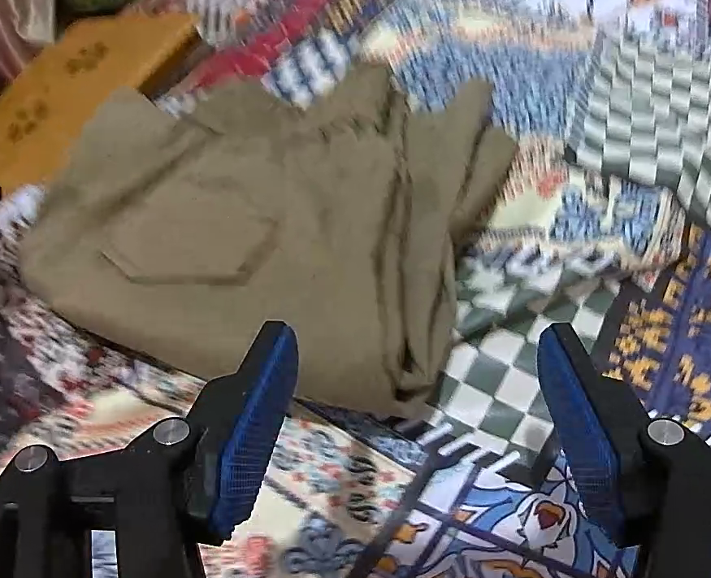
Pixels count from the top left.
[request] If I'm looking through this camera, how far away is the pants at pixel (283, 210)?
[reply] Around 23.1 centimeters
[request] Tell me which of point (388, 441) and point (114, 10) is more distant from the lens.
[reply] Point (114, 10)
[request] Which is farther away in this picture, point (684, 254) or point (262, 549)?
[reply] Point (684, 254)
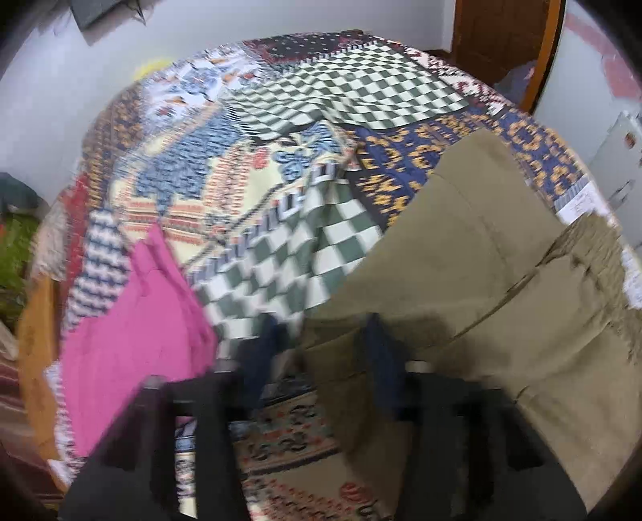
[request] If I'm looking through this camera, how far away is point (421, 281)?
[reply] Around 11.4 centimeters
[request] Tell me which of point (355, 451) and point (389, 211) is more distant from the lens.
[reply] Point (389, 211)
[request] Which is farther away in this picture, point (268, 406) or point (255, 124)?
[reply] Point (255, 124)
